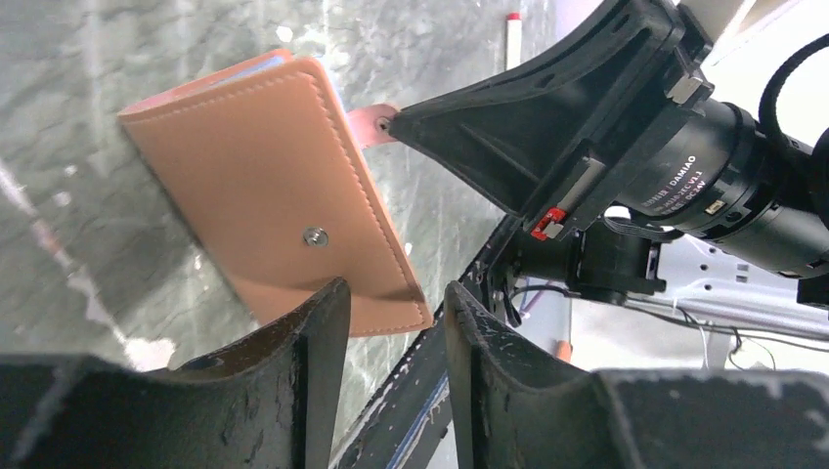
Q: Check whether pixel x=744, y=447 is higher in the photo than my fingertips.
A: no
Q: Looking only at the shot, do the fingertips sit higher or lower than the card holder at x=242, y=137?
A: lower
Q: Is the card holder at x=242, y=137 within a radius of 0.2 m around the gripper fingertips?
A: yes
